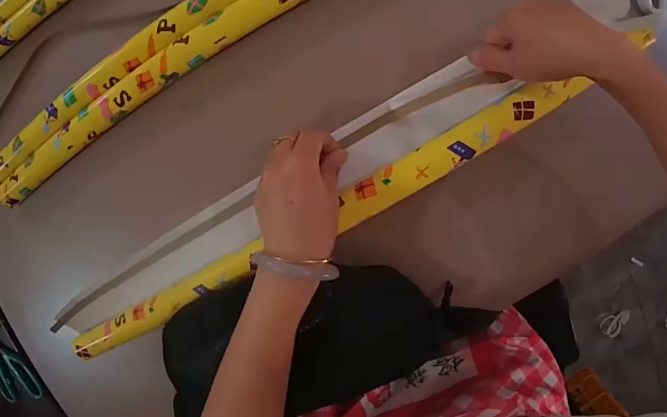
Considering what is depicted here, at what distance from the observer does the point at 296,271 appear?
310 millimetres

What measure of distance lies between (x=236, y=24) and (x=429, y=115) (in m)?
0.19

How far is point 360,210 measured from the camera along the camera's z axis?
1.187 feet

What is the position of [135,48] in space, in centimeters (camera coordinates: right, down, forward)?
(-18.7, -14.4, 35.2)

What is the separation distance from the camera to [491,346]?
0.46 meters

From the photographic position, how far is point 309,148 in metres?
0.33

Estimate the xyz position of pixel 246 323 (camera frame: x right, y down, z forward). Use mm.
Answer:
(-65, 87, 312)

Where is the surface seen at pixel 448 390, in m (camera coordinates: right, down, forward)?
(0.126, 0.209, 0.448)

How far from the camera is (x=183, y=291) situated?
0.39 metres

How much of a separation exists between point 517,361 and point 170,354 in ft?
1.25

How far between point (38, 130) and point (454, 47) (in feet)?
1.40

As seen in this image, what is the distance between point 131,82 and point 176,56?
0.05 m

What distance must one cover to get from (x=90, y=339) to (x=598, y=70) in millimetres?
540

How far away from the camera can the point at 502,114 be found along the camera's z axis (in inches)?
13.17

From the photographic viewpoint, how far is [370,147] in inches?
15.10

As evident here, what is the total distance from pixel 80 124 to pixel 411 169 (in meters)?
0.32

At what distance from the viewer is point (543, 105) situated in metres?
0.33

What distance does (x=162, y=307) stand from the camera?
393mm
